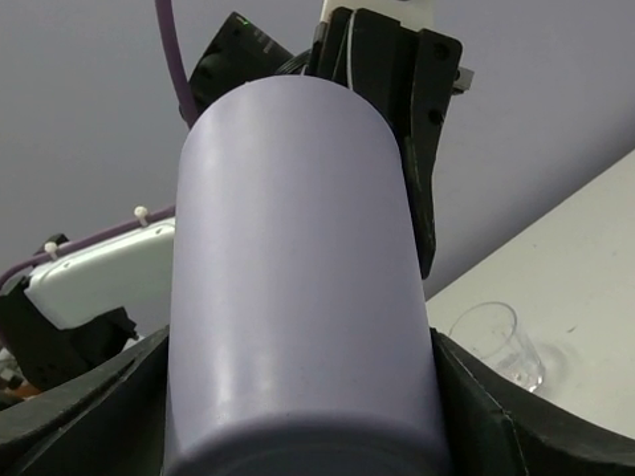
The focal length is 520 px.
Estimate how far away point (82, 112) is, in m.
0.676
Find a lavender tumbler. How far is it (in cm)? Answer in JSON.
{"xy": [306, 447], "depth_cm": 9.6}
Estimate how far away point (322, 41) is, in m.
0.236
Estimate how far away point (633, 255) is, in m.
0.631
